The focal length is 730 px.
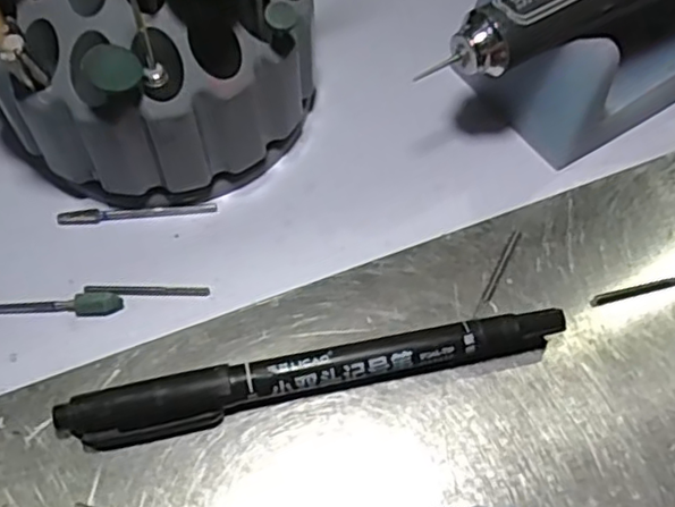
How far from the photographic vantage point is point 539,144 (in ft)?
0.807

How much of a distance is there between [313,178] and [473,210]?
0.053m

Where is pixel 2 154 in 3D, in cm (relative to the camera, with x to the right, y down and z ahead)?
(-11.4, -3.3, 24.8)

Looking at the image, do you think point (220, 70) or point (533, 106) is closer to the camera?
point (220, 70)

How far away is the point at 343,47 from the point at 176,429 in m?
0.157

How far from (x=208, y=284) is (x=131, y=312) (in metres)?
0.024

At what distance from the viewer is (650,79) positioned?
10.16 inches

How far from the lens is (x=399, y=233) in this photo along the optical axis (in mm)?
230

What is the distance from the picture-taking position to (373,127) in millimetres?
254

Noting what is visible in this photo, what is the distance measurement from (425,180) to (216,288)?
0.077 m

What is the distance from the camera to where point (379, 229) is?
231 millimetres

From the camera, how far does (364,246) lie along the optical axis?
228 mm

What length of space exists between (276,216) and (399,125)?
57mm

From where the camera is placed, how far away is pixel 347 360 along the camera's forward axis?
19.5 centimetres

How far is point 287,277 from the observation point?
0.223 m

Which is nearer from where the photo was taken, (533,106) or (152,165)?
(152,165)

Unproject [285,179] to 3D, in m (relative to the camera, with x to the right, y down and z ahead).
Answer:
(-0.017, -0.024, 0.242)

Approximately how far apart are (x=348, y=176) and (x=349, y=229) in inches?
0.83

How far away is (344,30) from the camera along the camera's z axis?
0.284 metres

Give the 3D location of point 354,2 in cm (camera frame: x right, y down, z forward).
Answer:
(0.7, -10.0, 29.3)
